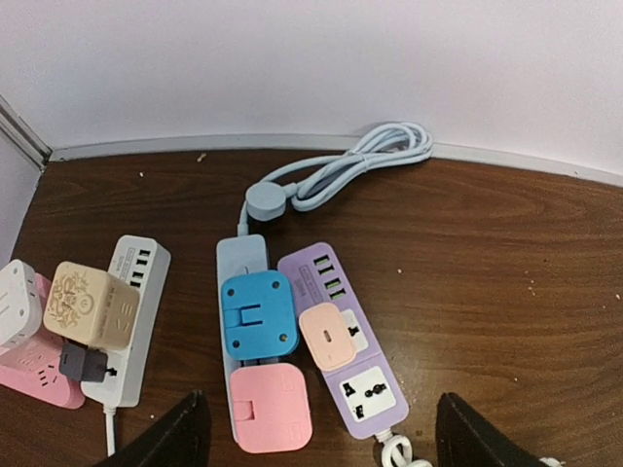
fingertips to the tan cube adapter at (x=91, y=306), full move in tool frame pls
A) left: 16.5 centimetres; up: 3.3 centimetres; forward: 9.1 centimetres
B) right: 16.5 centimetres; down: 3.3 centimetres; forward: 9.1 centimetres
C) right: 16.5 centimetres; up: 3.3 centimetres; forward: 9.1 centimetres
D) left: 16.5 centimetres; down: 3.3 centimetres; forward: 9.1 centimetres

D

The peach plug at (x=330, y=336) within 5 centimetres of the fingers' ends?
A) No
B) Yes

A

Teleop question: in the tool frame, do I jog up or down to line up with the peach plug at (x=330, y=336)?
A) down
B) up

A

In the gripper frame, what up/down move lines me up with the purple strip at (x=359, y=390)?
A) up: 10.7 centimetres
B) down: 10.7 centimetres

B

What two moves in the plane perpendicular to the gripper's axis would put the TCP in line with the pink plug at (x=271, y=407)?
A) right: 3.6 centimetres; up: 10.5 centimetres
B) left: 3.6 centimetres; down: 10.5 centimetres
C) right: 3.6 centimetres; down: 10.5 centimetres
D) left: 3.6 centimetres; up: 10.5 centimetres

B

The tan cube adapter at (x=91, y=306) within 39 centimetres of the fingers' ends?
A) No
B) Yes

B

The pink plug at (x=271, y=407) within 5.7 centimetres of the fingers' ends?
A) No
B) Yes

A

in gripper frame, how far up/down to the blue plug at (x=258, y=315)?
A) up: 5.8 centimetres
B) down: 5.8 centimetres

B

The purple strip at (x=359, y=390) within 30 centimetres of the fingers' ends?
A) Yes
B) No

A

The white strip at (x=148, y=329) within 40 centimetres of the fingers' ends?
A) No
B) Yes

B

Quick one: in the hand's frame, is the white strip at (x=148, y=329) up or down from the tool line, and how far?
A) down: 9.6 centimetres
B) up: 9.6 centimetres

A

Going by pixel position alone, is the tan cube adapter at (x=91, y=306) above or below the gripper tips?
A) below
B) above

B

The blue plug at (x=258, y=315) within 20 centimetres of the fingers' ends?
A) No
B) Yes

B

